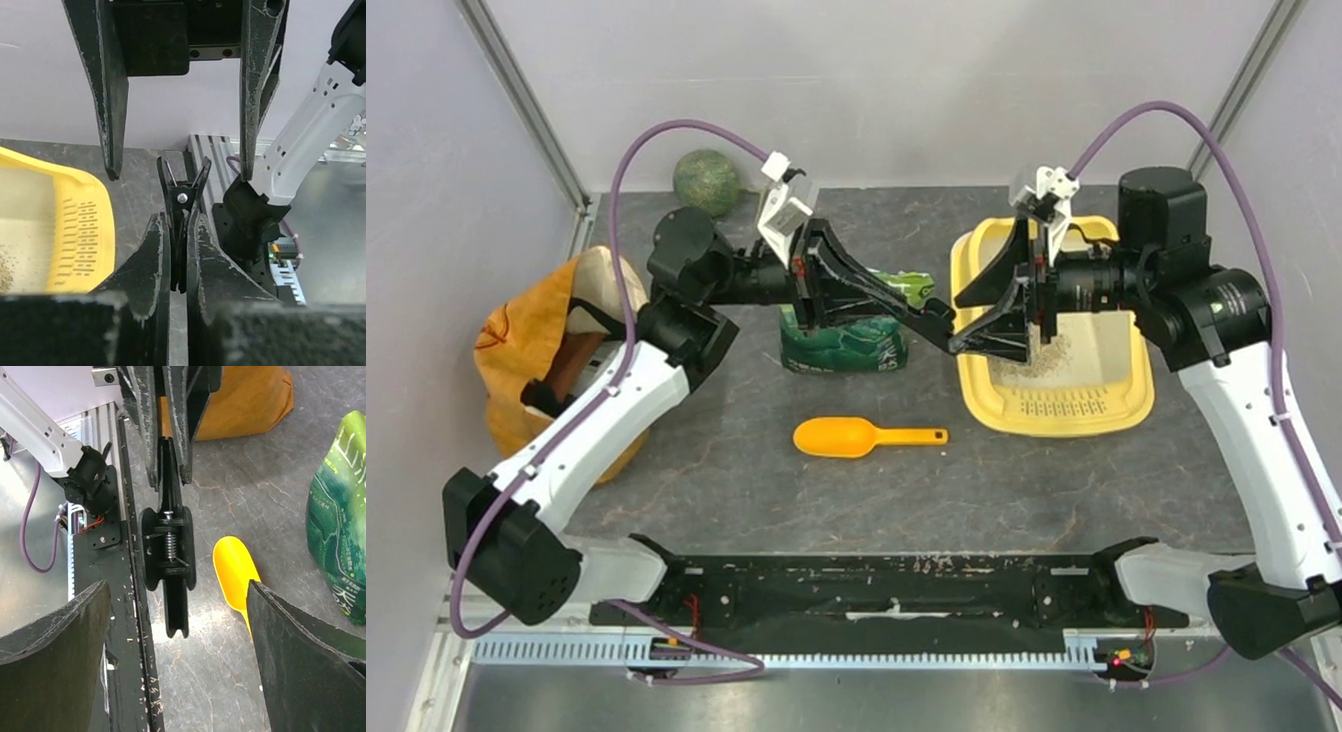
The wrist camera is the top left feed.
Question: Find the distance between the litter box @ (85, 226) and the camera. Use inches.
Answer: 20.8 inches

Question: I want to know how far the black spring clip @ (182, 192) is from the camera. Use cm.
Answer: 16.7 centimeters

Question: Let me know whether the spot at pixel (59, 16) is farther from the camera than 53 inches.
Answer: no

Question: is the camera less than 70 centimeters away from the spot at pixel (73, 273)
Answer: yes

